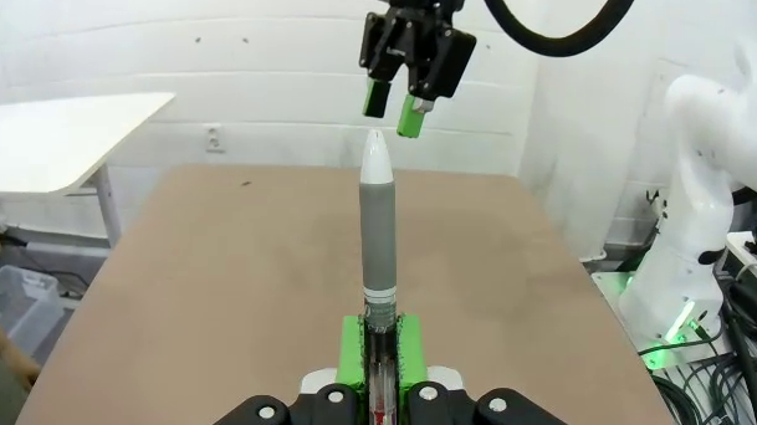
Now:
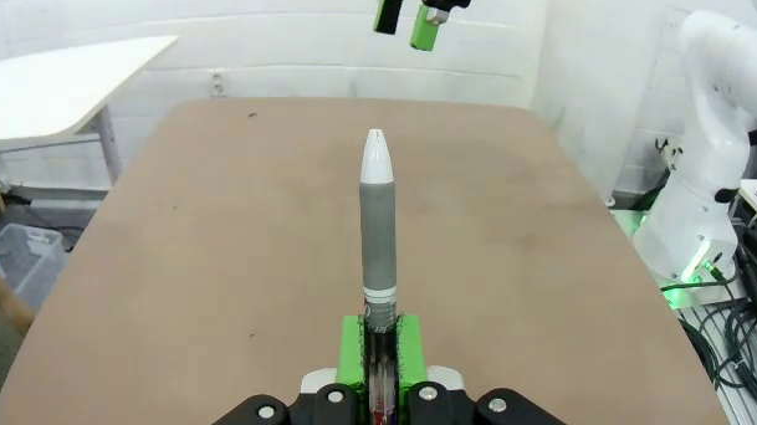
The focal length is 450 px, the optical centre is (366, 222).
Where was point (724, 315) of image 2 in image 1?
[709, 370]
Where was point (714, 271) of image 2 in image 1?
[698, 329]
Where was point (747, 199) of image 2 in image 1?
[735, 252]
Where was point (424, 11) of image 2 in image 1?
[410, 101]
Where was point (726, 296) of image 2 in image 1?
[711, 353]
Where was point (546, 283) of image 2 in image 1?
[527, 358]
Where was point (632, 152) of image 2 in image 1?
[622, 204]
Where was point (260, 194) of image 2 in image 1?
[253, 267]
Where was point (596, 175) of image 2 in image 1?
[586, 228]
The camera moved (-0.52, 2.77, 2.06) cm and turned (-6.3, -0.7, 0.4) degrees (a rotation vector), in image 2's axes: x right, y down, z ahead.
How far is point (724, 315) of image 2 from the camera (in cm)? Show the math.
Match in image 1: (709, 370)
Lens distortion: too large to triangulate
Estimated depth ≈ 52.3 cm
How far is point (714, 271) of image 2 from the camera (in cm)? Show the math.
Match in image 1: (698, 329)
Lens distortion: too large to triangulate
Estimated depth ≈ 52.7 cm
